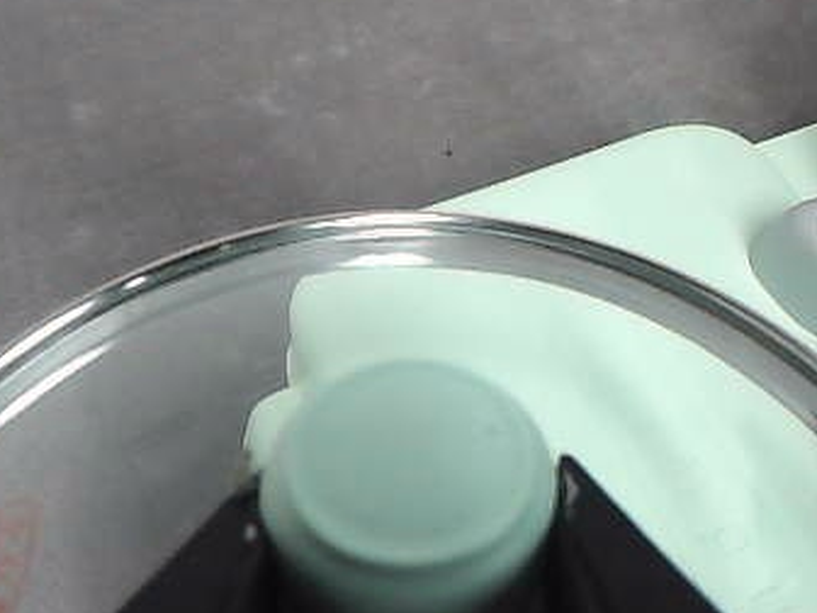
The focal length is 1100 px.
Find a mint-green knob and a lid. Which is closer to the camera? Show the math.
Mint-green knob: at (407, 497), depth ≈ 10.0 cm
Lid: at (79, 460), depth ≈ 16.0 cm
Depths: 10.0 < 16.0
Closer to the camera: mint-green knob
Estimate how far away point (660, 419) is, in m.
0.17
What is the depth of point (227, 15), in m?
0.54
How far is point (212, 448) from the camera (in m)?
0.16
